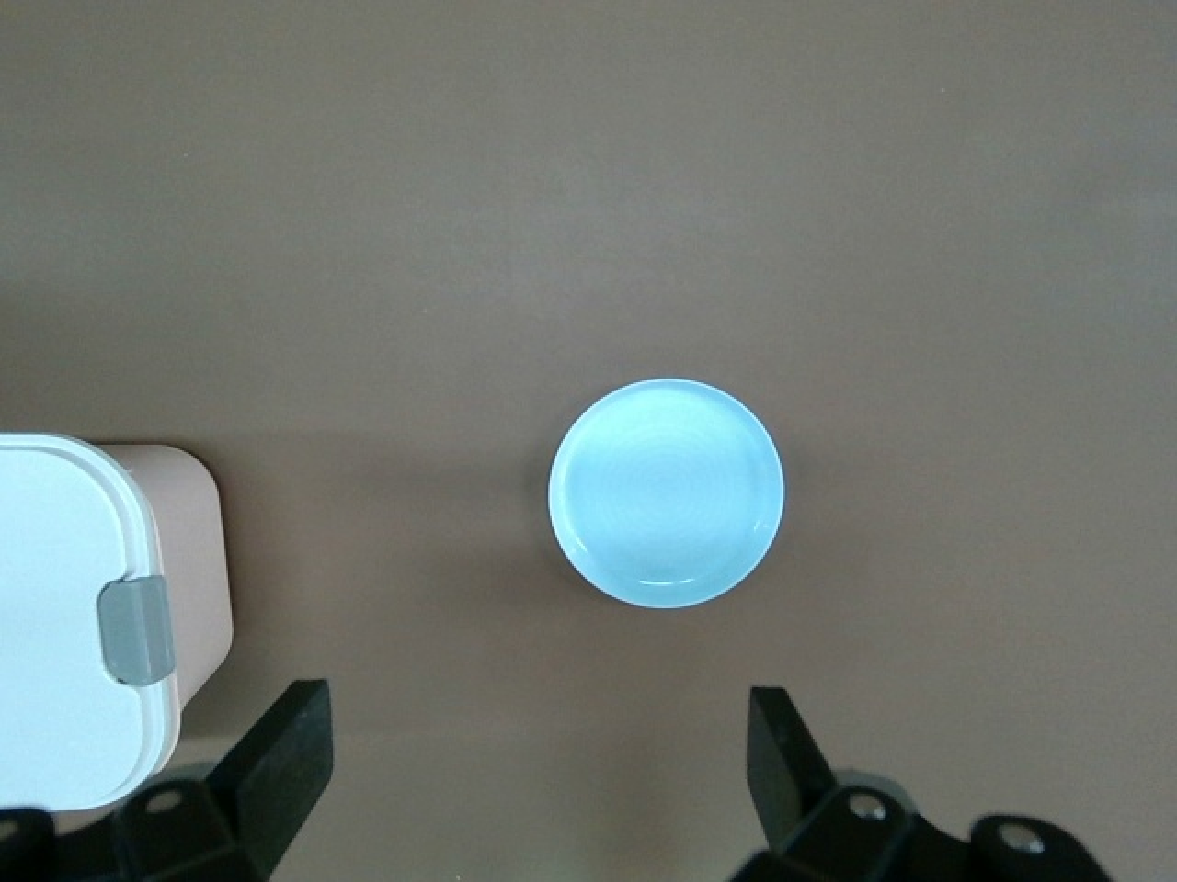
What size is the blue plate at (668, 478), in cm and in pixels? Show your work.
Real size ≈ 18.3 cm
Edges: (583, 576), (747, 412)
Apparent size = √((747 - 583)² + (576 - 412)²) = 232 px
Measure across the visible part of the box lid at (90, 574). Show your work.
Real size ≈ 22.7 cm
Edges: (90, 447), (90, 807)
Apparent size = 807 - 447 = 360 px
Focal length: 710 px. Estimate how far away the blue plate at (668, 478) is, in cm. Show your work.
Depth = focal length · real size / apparent size = 710 · 18.3 / 232 = 56.0 cm
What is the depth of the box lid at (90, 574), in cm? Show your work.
Depth = focal length · real size / apparent size = 710 · 22.7 / 360 = 44.8 cm
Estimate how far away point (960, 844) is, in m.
0.103
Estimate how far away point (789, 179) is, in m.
0.541
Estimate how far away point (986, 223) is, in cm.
54.8
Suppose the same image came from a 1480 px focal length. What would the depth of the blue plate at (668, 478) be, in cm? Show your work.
Depth = focal length · real size / apparent size = 1480 · 18.3 / 232 = 116.7 cm
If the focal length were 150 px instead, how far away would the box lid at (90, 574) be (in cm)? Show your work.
Depth = focal length · real size / apparent size = 150 · 22.7 / 360 = 9.5 cm
